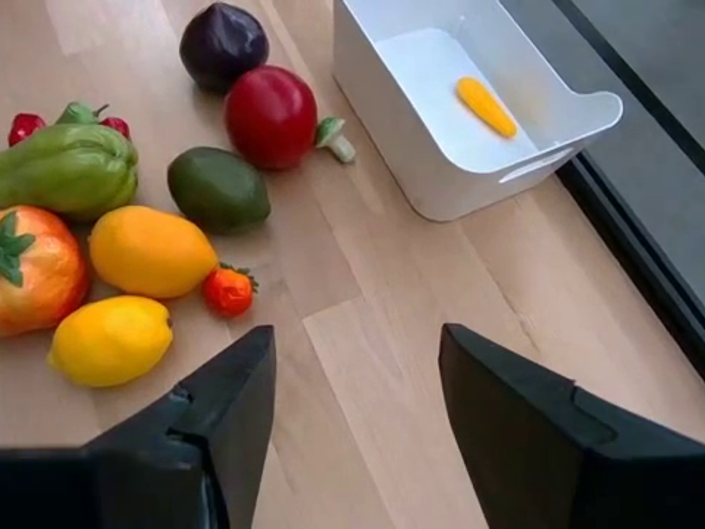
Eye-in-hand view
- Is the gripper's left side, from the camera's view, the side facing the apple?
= yes
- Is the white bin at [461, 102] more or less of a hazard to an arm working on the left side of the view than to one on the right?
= less
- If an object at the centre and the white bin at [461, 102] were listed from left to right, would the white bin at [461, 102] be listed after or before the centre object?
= after
